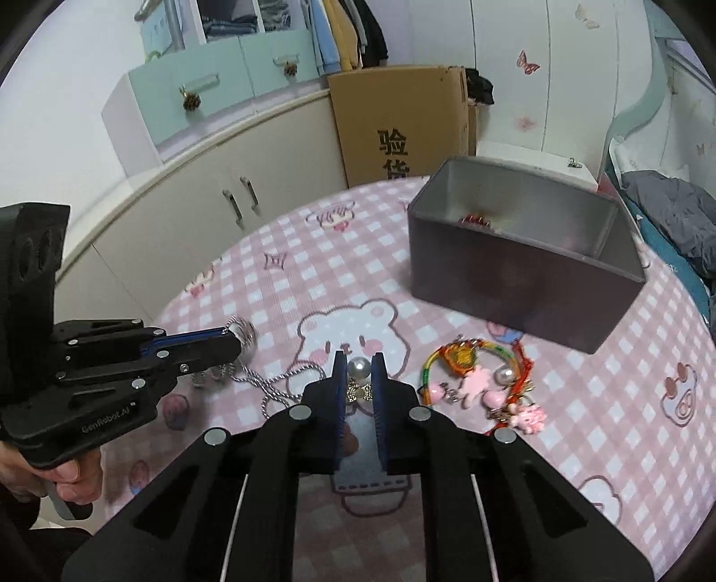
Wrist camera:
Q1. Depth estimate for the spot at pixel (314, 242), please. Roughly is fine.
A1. 25 centimeters.

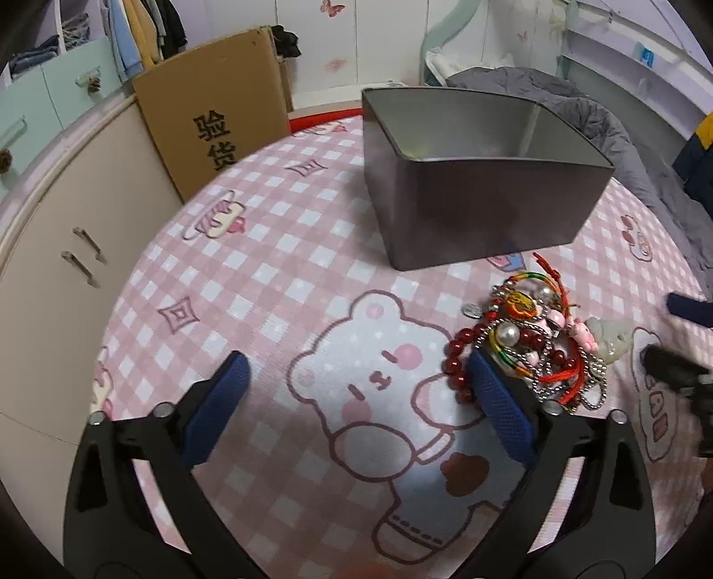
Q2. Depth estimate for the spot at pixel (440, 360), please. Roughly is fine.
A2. 12 centimeters.

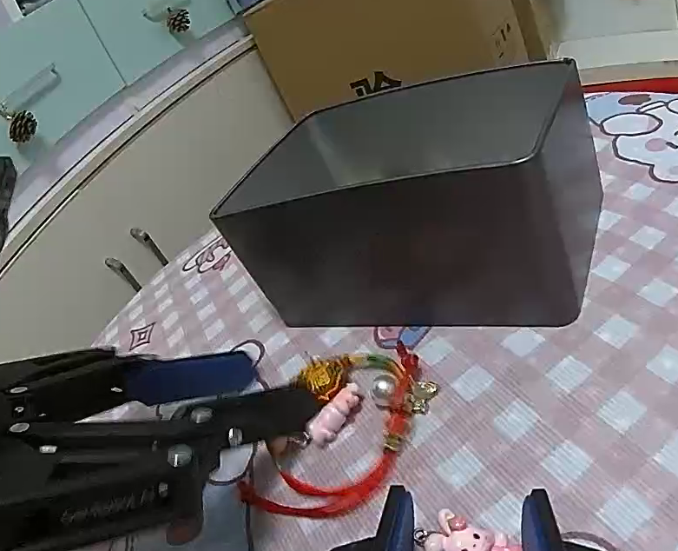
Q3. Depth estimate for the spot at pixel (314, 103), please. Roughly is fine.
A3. 108 centimeters.

